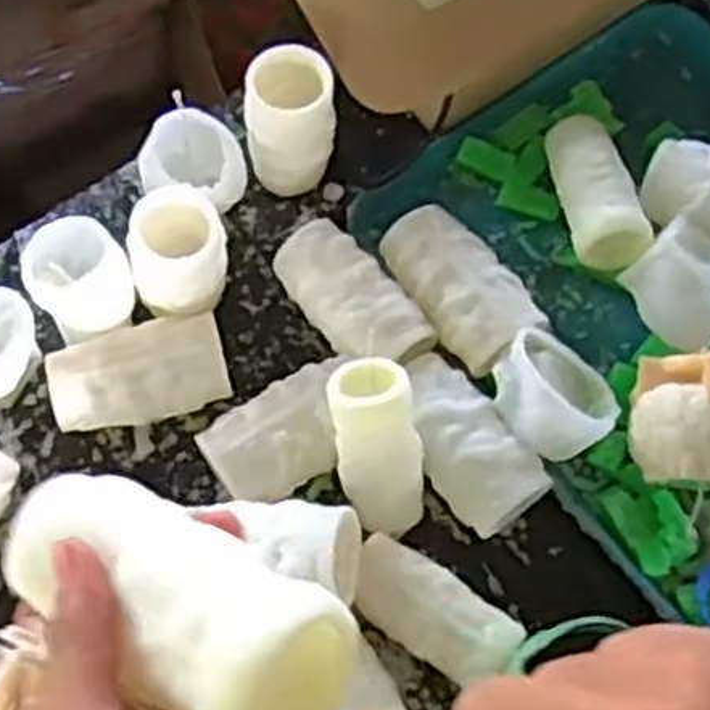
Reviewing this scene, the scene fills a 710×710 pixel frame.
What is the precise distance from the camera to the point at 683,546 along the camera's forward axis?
0.732 meters

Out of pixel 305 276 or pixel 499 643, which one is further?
pixel 305 276

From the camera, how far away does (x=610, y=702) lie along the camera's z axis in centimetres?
26.3

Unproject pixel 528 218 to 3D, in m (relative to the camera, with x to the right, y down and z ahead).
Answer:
(0.128, -0.101, 0.819)

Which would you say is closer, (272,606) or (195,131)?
(272,606)

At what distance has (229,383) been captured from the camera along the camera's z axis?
73.8 cm

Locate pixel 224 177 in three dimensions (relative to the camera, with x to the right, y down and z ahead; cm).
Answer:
(-9.2, -12.5, 76.9)

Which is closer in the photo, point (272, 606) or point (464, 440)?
point (272, 606)

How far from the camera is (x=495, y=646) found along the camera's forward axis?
67.7cm

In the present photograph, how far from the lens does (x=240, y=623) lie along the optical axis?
12.13 inches

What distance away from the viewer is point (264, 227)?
2.684 ft

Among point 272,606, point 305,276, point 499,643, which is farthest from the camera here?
point 305,276

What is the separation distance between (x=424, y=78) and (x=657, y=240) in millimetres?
202

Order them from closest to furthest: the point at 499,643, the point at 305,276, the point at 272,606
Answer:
the point at 272,606
the point at 499,643
the point at 305,276

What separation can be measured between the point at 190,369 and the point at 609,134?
14.10 inches

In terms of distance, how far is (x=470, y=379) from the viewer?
754mm

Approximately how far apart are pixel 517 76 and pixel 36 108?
0.831 metres

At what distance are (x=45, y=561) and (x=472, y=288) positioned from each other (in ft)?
1.471

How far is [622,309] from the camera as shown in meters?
0.788

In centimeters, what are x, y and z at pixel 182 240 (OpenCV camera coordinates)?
(-11.4, -7.6, 71.9)

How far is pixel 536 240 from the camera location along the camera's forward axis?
814 mm

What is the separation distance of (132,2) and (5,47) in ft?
0.597

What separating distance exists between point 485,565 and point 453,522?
3.5cm
